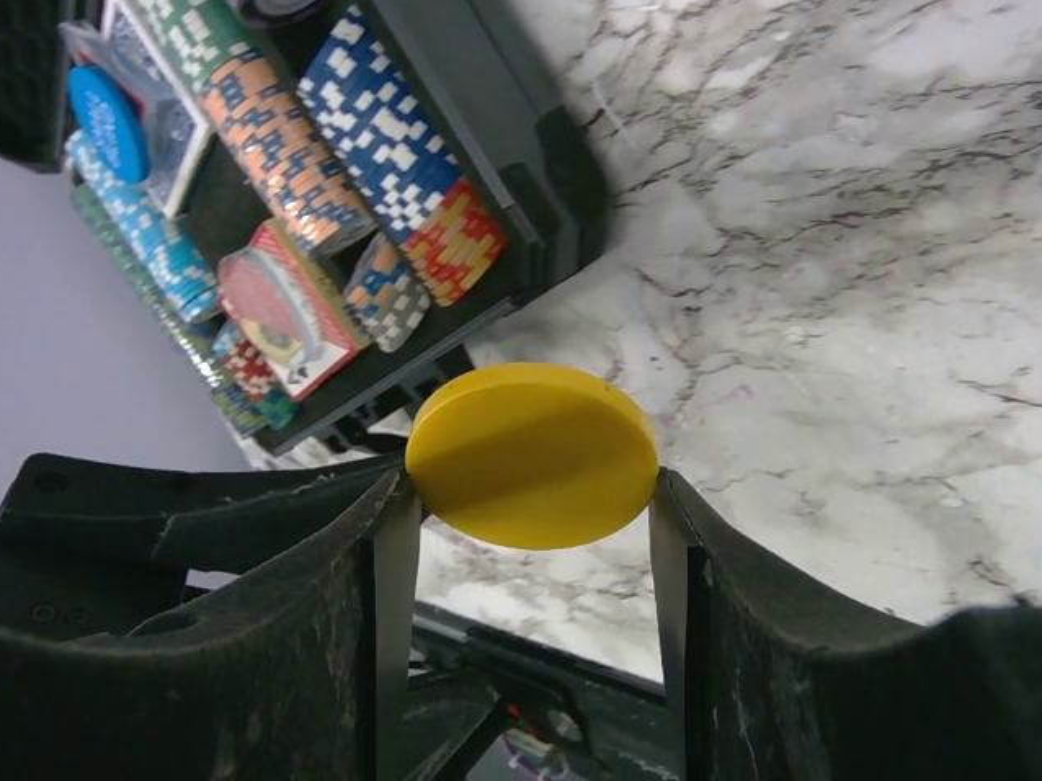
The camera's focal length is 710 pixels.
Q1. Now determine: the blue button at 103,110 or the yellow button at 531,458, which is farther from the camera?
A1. The blue button is the farther one.

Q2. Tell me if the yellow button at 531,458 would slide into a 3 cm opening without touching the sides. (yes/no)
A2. No.

